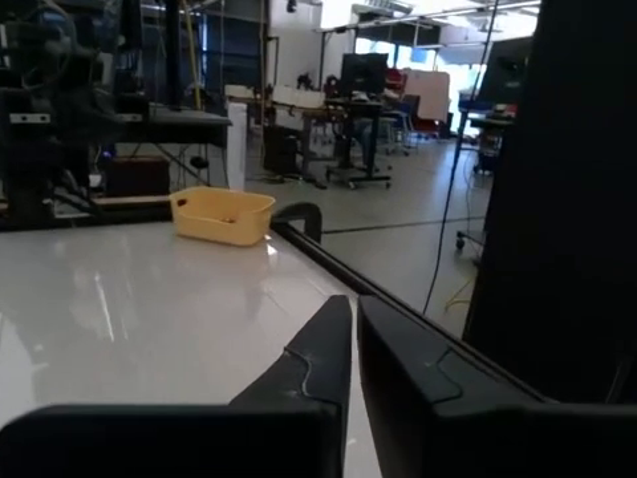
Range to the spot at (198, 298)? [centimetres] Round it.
About 49 cm
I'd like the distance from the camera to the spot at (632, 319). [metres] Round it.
About 1.22 m
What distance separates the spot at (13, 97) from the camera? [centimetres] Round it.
About 46 cm
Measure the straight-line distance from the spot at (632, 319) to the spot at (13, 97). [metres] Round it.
About 1.48 m
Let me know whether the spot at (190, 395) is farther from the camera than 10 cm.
Yes
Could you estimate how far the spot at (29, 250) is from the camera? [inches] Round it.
About 22 in
